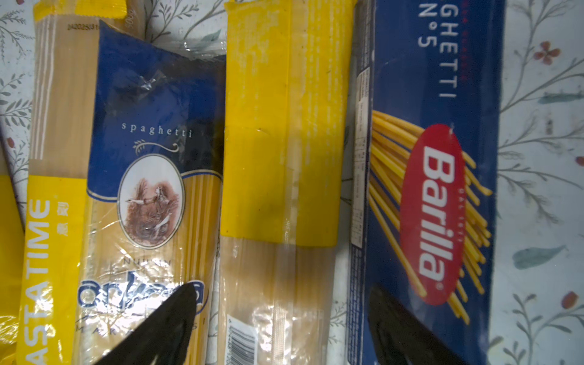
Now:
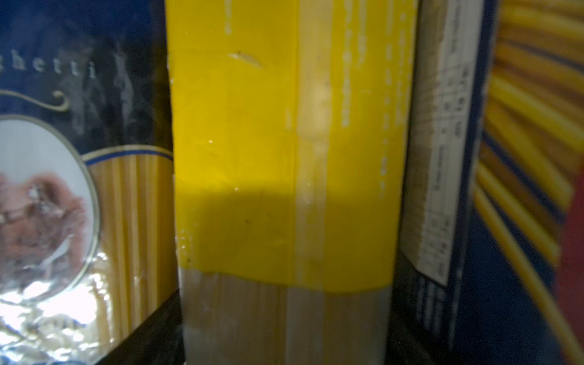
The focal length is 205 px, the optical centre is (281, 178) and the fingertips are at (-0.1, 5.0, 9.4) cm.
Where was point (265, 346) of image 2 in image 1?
[265, 276]
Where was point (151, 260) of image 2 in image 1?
[205, 233]
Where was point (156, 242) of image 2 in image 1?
[208, 222]
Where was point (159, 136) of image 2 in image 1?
[215, 165]
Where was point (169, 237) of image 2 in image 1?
[215, 219]
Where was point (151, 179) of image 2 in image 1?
[209, 187]
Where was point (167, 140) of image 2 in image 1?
[219, 167]
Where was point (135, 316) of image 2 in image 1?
[193, 264]
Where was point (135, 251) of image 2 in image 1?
[197, 226]
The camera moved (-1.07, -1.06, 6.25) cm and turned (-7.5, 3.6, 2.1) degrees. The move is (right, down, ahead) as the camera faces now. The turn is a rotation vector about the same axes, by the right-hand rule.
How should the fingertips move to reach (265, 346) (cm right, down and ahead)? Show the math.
Same point in image 1: (265, 276)
Lens distortion: small
With the camera's turn undone = (265, 276) rotated by (7.5, -3.6, -2.1) degrees = (256, 246)
Shift in y = 246 - 346 = -100 px
Pixels from centre = 246 - 178 = 68 px
Depth = (focal length * move down - pixels from centre * move ahead) / shift = (205 * (-1.06) - 68 * 6.25) / (-100) = (-217.3 - 425) / (-100) = -642.3 / (-100) = 6.4 cm
Right of the camera ~ -0.5 cm
Down from the camera ~ 5.0 cm
Offset = (right, down, depth) - fingertips = (-0.5, 5.0, 6.4) - (-0.1, 5.0, 9.4) = (-0.4, 0.0, -3.0) cm
Is that point where the fingertips would close? maybe
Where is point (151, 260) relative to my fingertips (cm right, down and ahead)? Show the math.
Same point in image 1: (205, 233)
Lens distortion: small
With the camera's turn undone = (205, 233) rotated by (7.5, -3.6, -2.1) degrees = (194, 209)
Shift in y = 209 - 260 = -51 px
Pixels from centre = 209 - 178 = 31 px
Depth = (focal length * move down - pixels from centre * move ahead) / shift = (205 * (-1.06) - 31 * 6.25) / (-51) = (-217.3 - 193.75) / (-51) = -411.05 / (-51) = 8.1 cm
Right of the camera = (x - centre x) * depth / focal length = (151 - 281) * 8.1 / 205 = -5.1 cm
Down from the camera = (y - centre y) * depth / focal length = (260 - 178) * 8.1 / 205 = 3.2 cm
Offset = (right, down, depth) - fingertips = (-5.1, 3.2, 8.1) - (-0.1, 5.0, 9.4) = (-5.0, -1.8, -1.3) cm
Is that point where the fingertips would close? no
